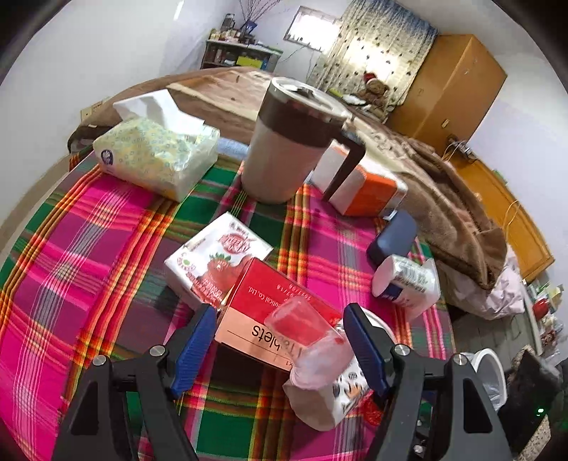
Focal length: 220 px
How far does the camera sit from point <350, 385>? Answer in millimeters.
Point <350, 385> sits about 107 millimeters away.
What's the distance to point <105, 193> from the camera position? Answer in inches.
Somewhere near 6.9 inches.
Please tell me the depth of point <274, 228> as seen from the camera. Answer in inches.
Approximately 9.2 inches.
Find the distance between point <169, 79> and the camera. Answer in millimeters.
I'd estimate 498 millimeters.
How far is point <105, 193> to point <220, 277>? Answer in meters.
0.174 meters
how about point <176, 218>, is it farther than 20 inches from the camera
nope
